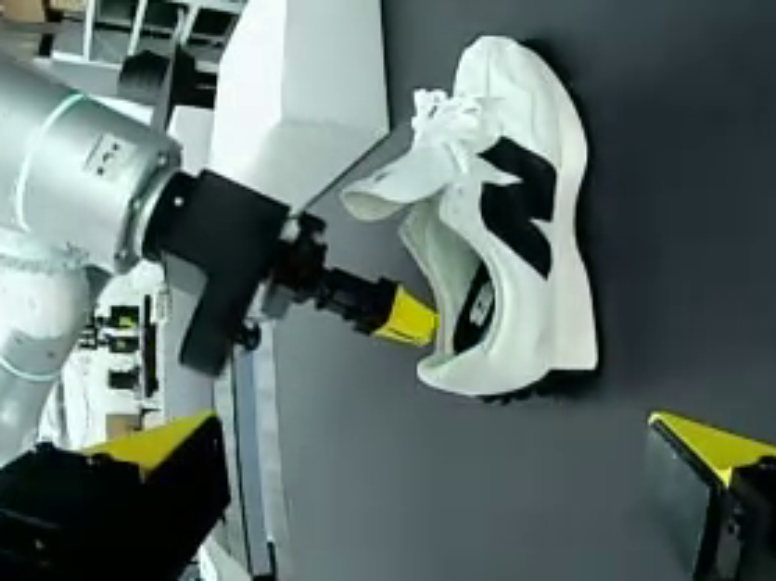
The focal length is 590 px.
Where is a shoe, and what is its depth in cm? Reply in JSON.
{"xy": [490, 173], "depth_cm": 40.7}
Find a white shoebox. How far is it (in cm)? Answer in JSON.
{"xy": [298, 90], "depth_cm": 64.5}
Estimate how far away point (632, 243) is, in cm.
38.6
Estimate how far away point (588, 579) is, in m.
0.37
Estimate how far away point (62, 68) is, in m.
4.27
